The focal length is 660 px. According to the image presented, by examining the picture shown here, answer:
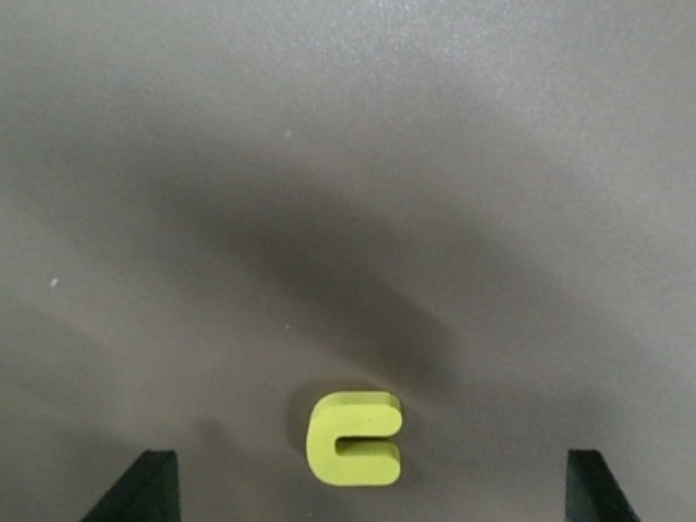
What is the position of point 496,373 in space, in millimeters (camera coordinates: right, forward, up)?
(39, 174, -30)

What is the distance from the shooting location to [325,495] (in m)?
0.18

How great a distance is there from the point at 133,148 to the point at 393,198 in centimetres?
6.3

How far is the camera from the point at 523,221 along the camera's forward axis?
0.531 feet

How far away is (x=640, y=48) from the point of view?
0.489ft

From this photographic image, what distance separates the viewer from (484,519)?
0.609ft

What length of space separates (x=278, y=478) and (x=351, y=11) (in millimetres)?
122

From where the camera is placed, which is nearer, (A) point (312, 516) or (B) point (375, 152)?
(B) point (375, 152)

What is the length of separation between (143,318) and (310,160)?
58 millimetres

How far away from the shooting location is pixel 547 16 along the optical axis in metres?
0.15

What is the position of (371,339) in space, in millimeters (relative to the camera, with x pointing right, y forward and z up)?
(7, 172, -20)

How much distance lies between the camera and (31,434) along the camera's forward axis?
0.595 ft

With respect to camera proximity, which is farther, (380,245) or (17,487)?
(17,487)

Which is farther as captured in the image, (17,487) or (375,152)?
(17,487)

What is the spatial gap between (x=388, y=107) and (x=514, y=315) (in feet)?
0.20

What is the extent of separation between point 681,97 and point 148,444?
0.532 feet

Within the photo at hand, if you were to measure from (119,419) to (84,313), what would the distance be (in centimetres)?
3.0

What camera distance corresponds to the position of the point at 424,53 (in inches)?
5.96

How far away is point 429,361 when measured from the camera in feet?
0.57

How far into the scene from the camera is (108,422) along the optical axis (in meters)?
0.18

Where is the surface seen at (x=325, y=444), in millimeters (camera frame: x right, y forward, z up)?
(-5, 173, -47)
